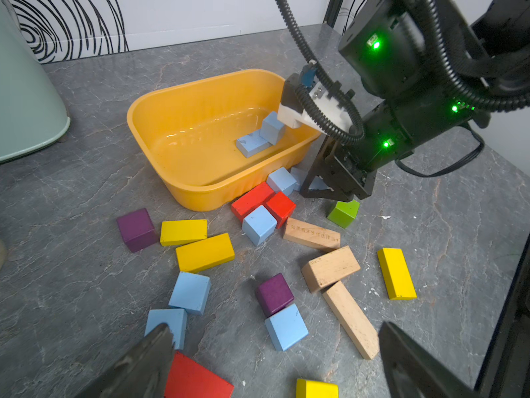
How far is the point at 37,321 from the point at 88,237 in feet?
0.257

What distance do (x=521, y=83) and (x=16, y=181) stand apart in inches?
18.87

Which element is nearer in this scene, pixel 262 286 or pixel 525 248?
pixel 262 286

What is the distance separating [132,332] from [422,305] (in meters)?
0.337

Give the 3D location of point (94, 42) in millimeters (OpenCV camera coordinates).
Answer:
(-320, -277, 438)

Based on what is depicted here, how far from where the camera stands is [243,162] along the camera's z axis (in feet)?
1.133

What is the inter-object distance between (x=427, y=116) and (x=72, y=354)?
367 mm

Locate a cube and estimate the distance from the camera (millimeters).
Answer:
[285,327], 213 millimeters

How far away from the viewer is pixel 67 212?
26.4 cm

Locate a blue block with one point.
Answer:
(318, 184)

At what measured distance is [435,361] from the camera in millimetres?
66

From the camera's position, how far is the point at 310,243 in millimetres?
287

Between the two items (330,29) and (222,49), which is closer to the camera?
(222,49)

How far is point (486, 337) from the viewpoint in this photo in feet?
0.889

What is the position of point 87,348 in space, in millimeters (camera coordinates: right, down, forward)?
(-158, 125, 205)

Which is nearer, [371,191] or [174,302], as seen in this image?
[174,302]

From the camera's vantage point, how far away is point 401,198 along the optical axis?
37.1 cm

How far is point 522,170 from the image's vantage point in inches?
20.26

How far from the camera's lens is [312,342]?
23.6 centimetres

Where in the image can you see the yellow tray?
(165, 137)
